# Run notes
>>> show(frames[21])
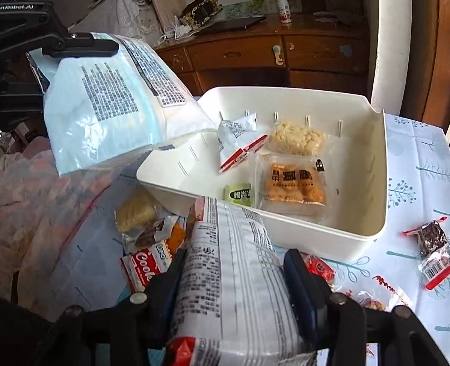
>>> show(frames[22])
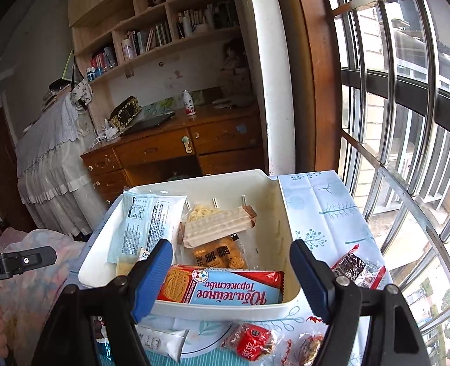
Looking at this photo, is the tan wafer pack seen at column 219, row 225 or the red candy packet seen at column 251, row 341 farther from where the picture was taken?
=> the tan wafer pack
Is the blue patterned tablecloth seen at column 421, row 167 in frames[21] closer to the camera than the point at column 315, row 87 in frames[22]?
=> yes
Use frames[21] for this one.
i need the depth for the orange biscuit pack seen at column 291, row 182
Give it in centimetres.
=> 28.9 cm
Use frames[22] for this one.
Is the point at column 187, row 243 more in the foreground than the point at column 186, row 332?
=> no
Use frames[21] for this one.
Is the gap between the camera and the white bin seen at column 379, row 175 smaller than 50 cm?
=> yes
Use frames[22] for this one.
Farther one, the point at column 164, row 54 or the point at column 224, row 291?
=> the point at column 164, row 54
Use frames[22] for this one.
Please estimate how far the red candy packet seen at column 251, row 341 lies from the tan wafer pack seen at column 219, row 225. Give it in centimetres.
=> 17.7 cm
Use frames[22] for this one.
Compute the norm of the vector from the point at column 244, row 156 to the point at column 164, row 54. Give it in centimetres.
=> 94.5 cm
